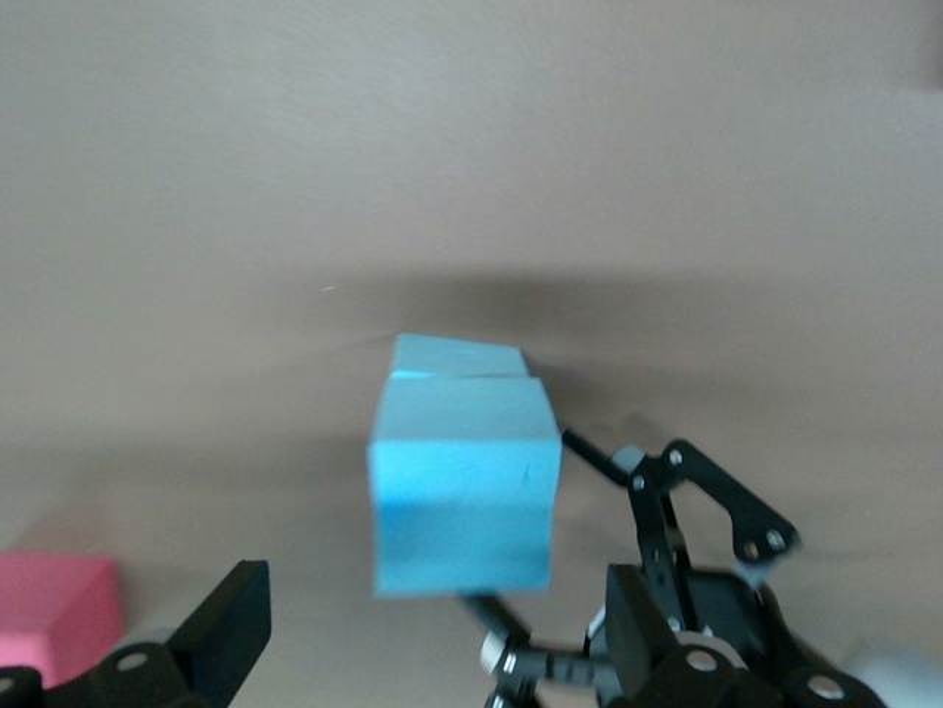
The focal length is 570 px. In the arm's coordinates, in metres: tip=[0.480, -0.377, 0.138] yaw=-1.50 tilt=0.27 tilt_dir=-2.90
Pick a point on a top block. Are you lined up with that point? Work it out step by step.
Top block: at (464, 503)
Spot straight below the gripper: (440, 522)
Offset right in the picture: about 0.008 m
Offset up in the picture: about 0.006 m
Picture right, in the arm's axes = (cos(yaw), sin(yaw)) = (cos(-1.50), sin(-1.50)) = (0.071, -0.997)
Picture up, in the arm's axes = (-sin(yaw), cos(yaw)) = (0.997, 0.071)
Move = offset right * picture right + offset up * picture up = 0.008 * (0.071, -0.997) + 0.006 * (0.997, 0.071) = (0.007, -0.008) m
Goal = tip + move = (0.480, -0.377) + (0.007, -0.008) = (0.487, -0.385) m
Distance to move = sqrt(0.007^2 + (-0.008)^2) = 0.011 m
Lined up (within 0.02 m)? 0.011 < 0.02, so yes
